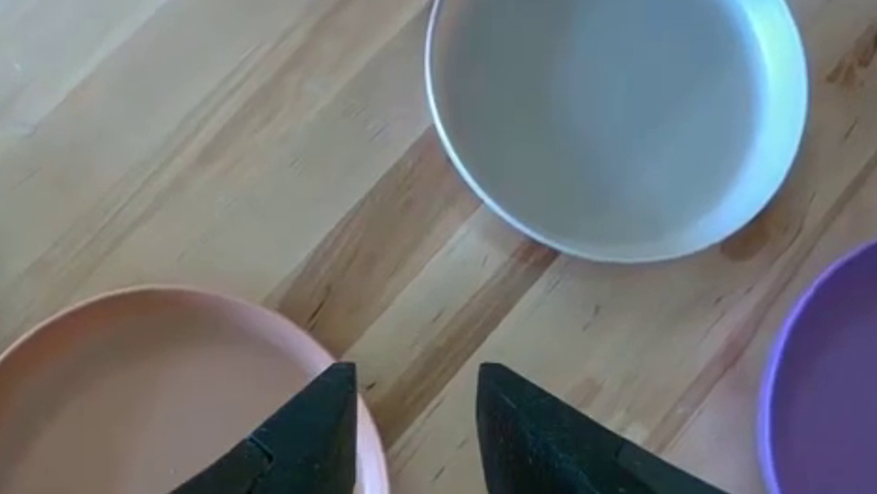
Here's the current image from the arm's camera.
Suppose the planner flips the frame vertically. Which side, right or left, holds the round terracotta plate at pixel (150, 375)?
Left
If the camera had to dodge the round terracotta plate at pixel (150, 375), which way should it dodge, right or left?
Right
